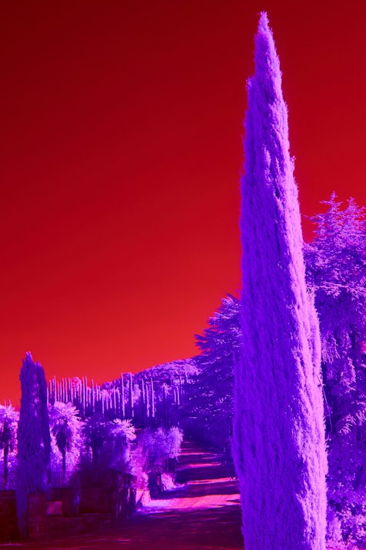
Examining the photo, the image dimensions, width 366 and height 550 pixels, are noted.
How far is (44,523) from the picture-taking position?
83.0ft

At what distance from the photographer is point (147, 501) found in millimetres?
38795

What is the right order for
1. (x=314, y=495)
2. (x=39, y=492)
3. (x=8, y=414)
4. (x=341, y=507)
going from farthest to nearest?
(x=8, y=414) > (x=39, y=492) > (x=341, y=507) > (x=314, y=495)

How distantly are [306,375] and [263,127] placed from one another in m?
5.21

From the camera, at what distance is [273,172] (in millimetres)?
12562

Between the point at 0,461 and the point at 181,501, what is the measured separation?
17.2 metres

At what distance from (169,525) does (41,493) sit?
20.0ft

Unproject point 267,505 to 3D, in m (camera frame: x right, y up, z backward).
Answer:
(1.53, -4.16, -10.58)

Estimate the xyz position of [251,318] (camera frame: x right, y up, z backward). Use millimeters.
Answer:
(1339, -861, -11856)

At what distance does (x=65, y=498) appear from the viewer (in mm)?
29045

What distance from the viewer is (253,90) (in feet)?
43.8

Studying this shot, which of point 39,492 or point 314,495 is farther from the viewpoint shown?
point 39,492

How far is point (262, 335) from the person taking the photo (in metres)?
11.6

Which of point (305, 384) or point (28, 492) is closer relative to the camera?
point (305, 384)

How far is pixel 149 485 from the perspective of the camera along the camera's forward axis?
4423 cm

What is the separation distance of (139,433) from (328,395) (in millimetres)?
58218

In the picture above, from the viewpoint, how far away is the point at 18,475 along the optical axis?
90.2ft

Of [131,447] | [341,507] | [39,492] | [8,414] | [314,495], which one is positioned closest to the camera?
[314,495]

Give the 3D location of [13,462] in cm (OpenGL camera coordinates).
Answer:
(-1278, -1425, -4580)

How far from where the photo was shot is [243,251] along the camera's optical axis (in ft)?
40.8

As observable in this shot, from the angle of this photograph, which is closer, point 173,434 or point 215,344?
point 215,344

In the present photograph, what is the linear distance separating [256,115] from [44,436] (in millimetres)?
20929

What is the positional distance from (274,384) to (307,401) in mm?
720
